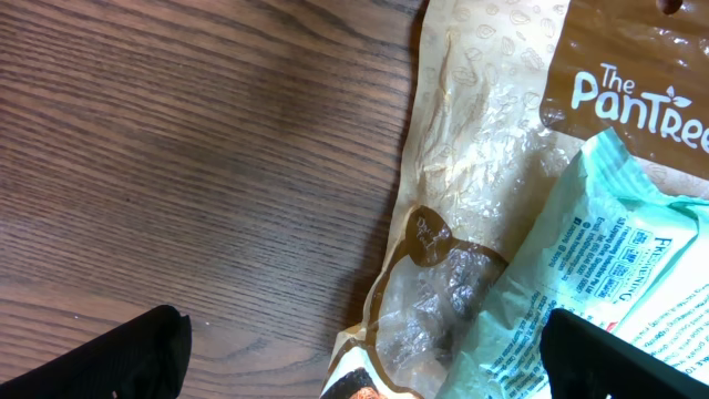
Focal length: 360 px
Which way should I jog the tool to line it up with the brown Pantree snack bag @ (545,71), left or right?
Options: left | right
right
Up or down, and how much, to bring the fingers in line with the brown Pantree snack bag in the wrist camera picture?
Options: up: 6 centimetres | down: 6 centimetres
up: 6 centimetres
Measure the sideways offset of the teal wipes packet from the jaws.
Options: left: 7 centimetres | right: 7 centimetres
right: 7 centimetres
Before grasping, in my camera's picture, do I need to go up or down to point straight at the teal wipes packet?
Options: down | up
up
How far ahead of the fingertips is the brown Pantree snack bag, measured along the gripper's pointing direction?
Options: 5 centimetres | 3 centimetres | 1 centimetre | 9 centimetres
5 centimetres
